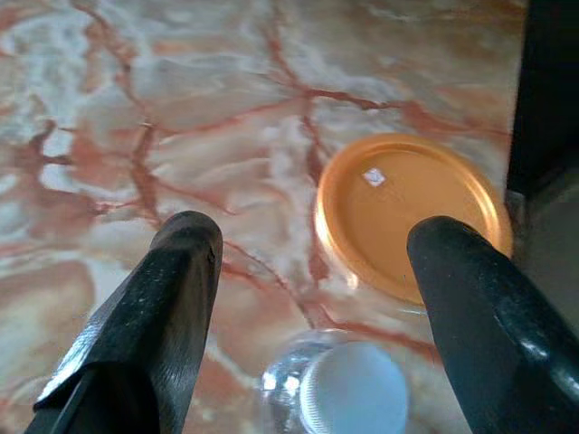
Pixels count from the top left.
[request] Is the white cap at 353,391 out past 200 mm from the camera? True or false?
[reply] False
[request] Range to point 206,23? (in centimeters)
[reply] 40.7 cm
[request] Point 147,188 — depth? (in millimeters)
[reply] 286 mm
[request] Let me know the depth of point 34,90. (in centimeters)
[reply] 32.2 cm
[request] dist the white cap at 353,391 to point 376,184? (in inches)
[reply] 6.8 in
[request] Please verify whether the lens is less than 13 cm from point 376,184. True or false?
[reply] False
